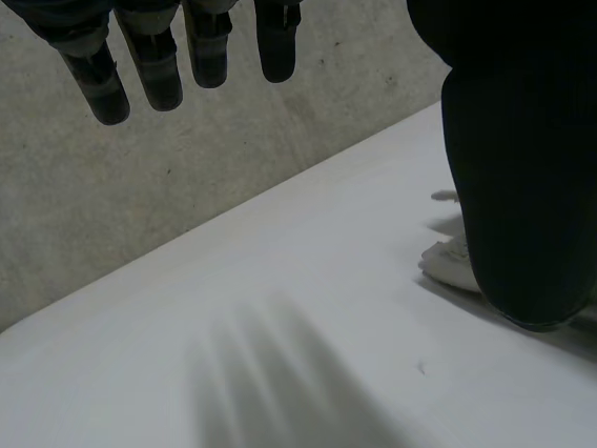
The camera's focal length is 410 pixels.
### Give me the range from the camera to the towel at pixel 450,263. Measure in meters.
approx. 0.264 m

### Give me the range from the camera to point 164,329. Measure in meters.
approx. 0.386 m

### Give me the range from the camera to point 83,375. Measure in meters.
approx. 0.365 m

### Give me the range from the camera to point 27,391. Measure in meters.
approx. 0.385 m

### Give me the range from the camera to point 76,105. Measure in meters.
approx. 0.583 m

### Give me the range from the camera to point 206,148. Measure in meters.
approx. 0.659 m

